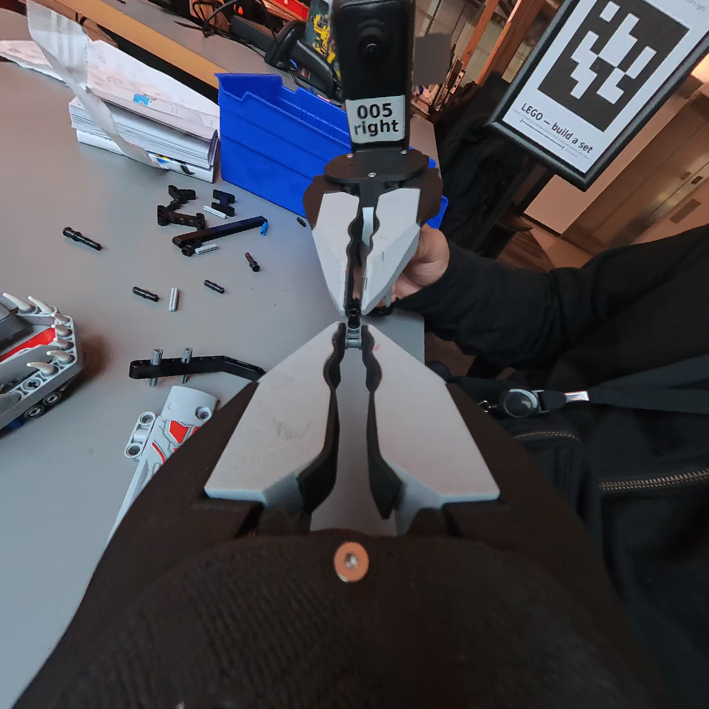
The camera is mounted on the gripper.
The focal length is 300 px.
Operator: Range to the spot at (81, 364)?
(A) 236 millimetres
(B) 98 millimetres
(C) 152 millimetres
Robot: C
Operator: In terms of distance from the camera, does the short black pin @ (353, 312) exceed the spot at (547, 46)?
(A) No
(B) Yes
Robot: A
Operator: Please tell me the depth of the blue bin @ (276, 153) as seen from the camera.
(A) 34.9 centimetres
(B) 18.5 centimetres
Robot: A
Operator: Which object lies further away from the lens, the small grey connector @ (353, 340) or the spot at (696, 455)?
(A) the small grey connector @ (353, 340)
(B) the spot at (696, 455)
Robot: B
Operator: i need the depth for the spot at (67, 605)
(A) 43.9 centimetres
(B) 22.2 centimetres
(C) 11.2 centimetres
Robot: C
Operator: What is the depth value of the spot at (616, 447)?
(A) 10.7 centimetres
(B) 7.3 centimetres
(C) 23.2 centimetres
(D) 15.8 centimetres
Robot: C
